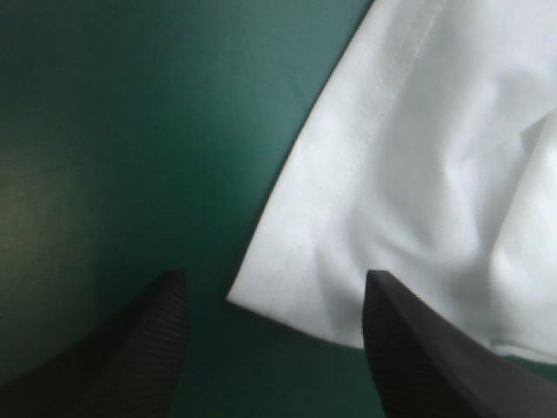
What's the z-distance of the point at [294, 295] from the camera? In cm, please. The camera is separated from the point at [294, 295] by 13.7 cm.
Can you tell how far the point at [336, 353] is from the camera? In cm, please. Relative to the camera, the point at [336, 353] sits at a depth of 14.4 cm.
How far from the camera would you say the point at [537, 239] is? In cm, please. The range from the camera to the point at [537, 239] is 14.1 cm.
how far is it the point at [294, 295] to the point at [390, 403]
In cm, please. As the crow flies, the point at [294, 295] to the point at [390, 403] is 4.5 cm.
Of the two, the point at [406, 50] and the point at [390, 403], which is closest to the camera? The nearer to the camera, of the point at [406, 50] and the point at [390, 403], is the point at [390, 403].
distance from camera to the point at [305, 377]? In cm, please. Relative to the camera, the point at [305, 377] sits at a depth of 14.3 cm.
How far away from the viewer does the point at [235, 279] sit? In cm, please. Along the camera's viewing axis, the point at [235, 279] is 13.5 cm out.
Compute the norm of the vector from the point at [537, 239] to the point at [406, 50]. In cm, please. The distance from the point at [537, 239] to the point at [406, 50] is 7.5 cm.
